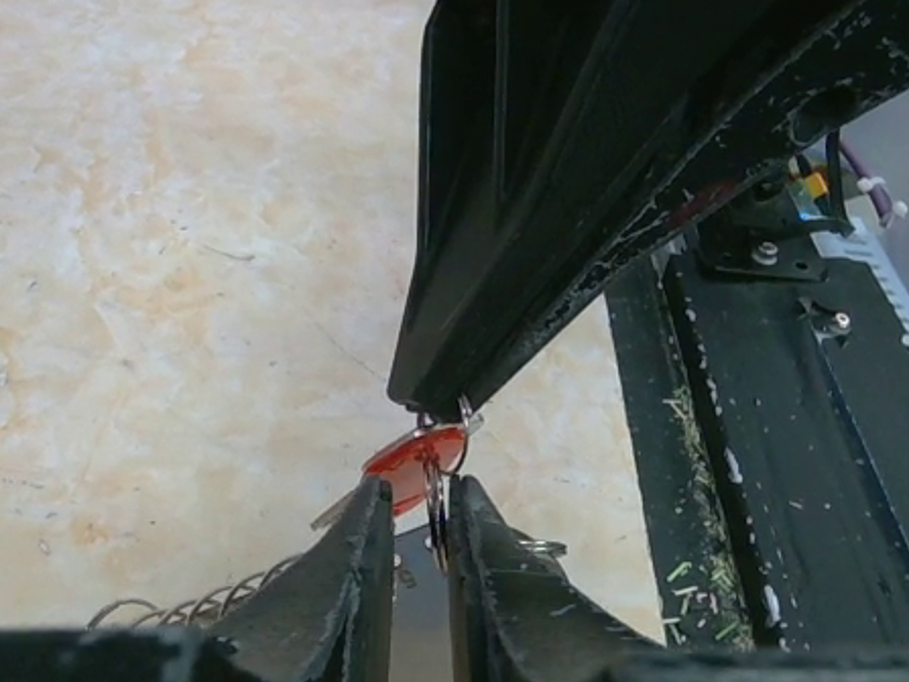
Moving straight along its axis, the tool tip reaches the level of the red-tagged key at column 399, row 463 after 0.9 cm.
